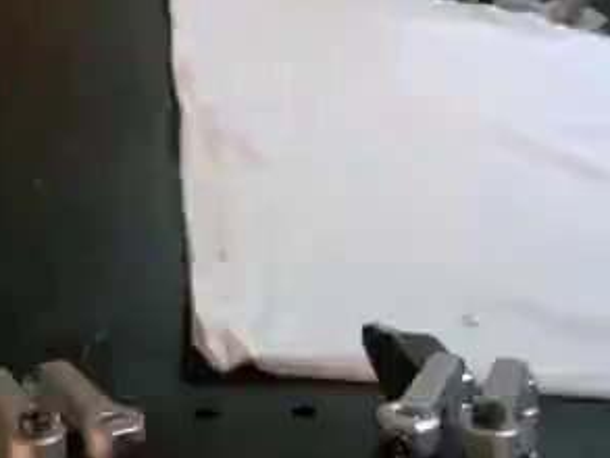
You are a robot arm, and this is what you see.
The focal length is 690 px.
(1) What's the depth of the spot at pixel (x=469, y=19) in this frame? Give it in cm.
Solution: Approximately 55.3 cm.
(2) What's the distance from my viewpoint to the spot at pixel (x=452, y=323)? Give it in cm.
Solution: Roughly 29.2 cm from the viewpoint.
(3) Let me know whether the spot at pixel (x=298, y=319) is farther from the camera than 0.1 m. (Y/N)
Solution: Y
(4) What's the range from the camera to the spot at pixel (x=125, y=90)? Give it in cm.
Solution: Depth: 35.6 cm.
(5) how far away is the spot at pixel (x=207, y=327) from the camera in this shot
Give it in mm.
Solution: Maybe 251 mm.
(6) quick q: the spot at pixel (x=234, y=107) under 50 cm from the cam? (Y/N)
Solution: Y
